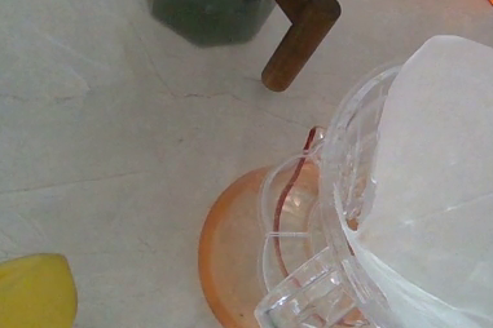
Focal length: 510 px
If the brown handle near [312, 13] were perfectly sharp in this shot, would any blur on the white filter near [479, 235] come from it being behind the focus or in front of the focus? -> In front of the focus.
If something is placed just right of the white filter in the picture, is it on the side of the white filter that faces the brown handle? -> No.
If this photo were printed on thin paper and viewed through the back against a light, would the brown handle appear to the right or left of the white filter? -> Right.
If the white filter were perfectly sharp in this shot, would any blur on the brown handle come from it being in front of the focus or behind the focus? -> Behind the focus.
